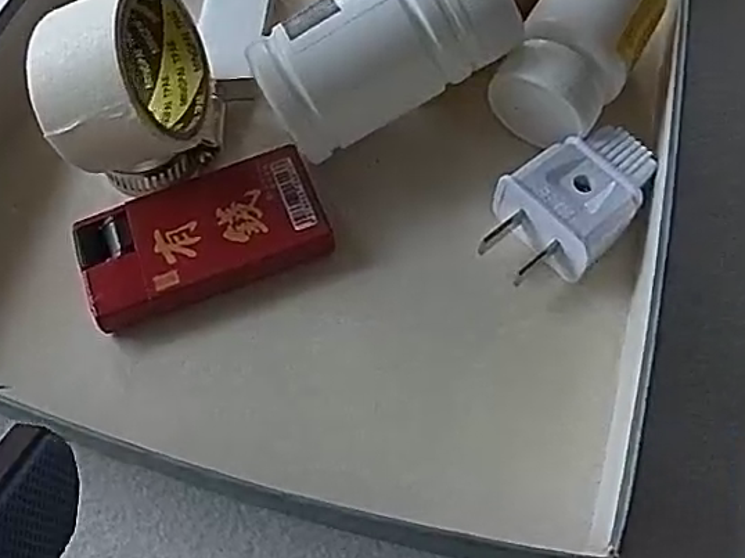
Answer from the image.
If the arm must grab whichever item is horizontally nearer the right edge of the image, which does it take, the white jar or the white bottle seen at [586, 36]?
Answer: The white bottle.
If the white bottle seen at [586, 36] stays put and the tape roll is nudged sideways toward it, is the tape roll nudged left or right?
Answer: Right.
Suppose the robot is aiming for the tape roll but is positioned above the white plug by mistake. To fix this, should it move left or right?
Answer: Left.
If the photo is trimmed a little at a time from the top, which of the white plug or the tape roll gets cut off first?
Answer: The tape roll.
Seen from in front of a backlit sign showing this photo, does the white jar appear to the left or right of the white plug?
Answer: Left.
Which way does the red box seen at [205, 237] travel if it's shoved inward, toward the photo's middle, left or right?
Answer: Right.
